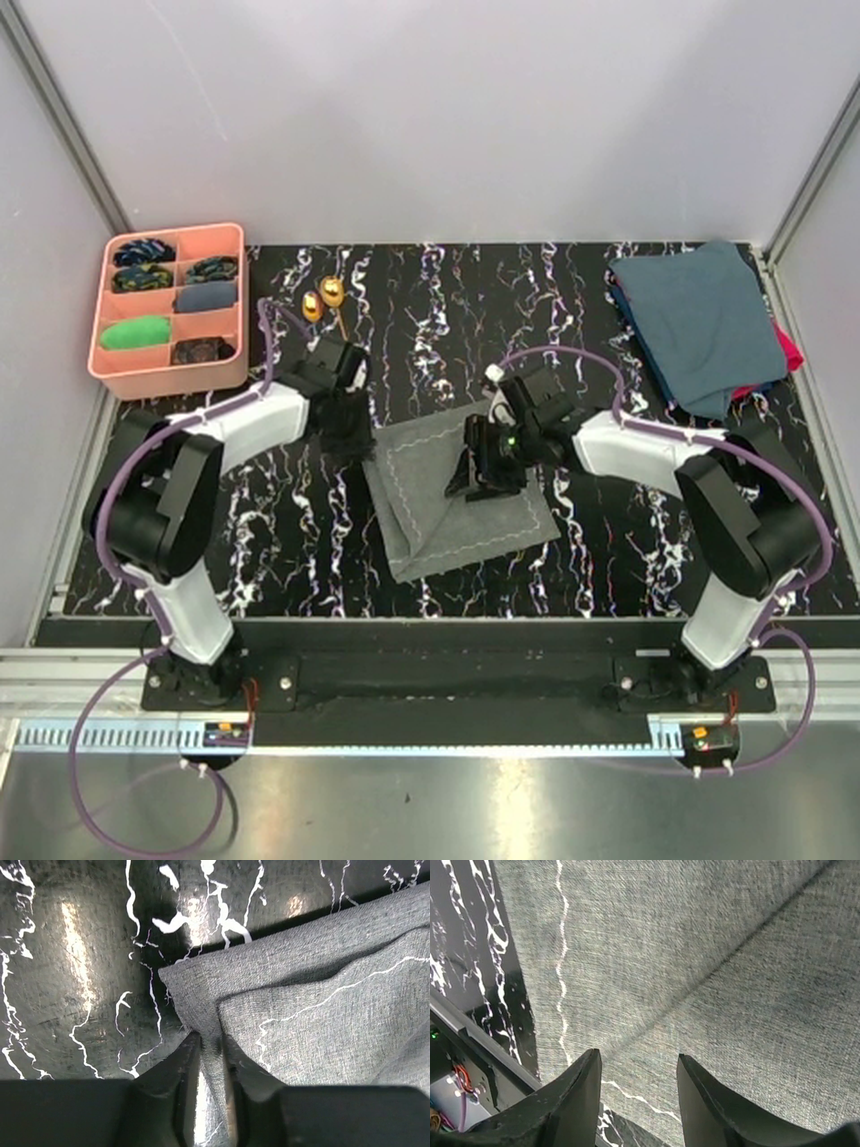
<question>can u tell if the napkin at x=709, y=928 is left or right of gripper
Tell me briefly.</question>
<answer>Right, I think.</answer>
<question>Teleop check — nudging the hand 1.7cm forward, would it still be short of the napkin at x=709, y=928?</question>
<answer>Yes</answer>
